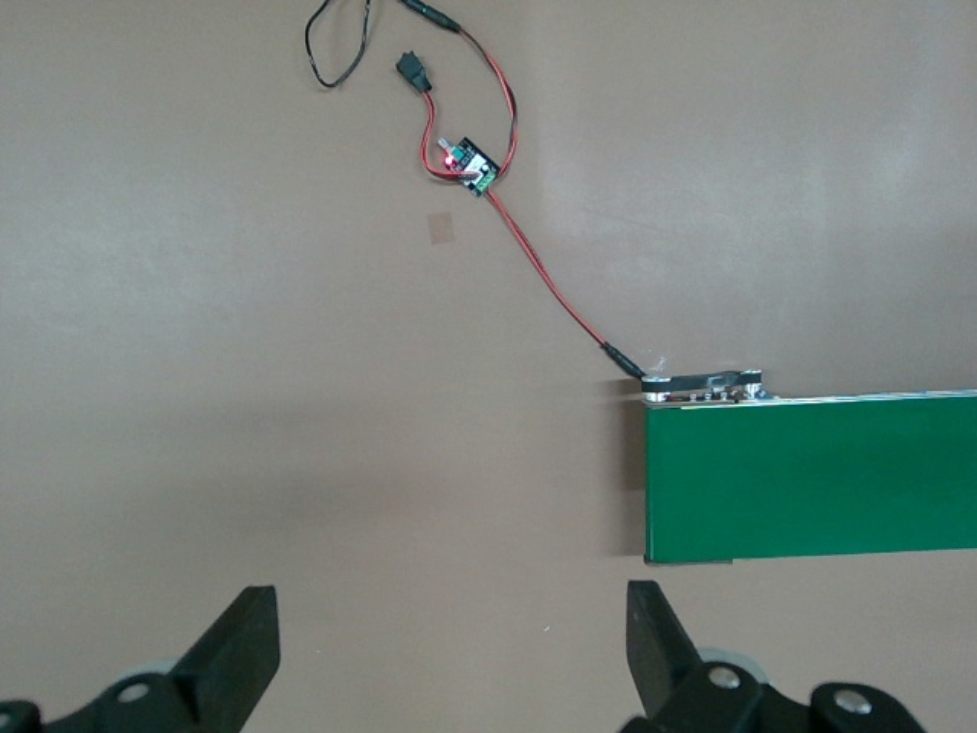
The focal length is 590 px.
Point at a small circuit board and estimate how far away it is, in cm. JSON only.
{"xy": [463, 159], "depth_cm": 57.0}
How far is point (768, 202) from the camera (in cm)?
58.4
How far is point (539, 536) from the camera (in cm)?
62.7
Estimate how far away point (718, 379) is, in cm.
55.8
